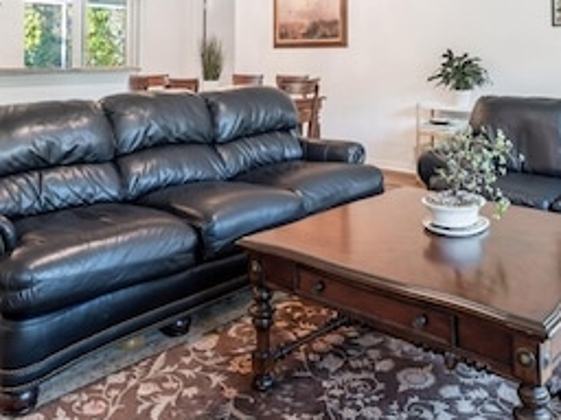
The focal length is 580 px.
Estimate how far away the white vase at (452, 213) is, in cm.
209.8
